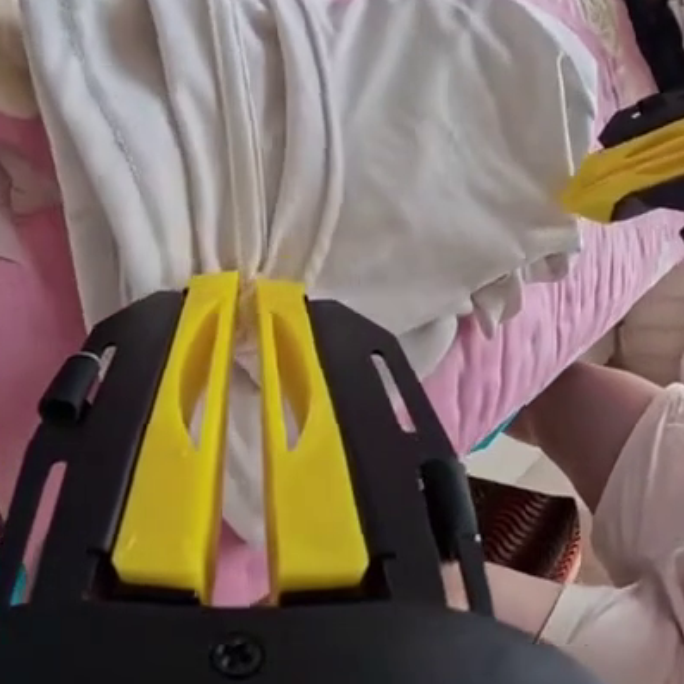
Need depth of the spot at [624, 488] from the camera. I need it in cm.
Approximately 62 centimeters.
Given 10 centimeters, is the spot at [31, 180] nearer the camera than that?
no
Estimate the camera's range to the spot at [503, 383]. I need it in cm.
Estimated at 44 centimeters.
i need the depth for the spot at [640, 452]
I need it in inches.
25 inches, roughly.
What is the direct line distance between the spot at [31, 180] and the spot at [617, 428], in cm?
I get 81 centimeters.
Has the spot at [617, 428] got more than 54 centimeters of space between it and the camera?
yes
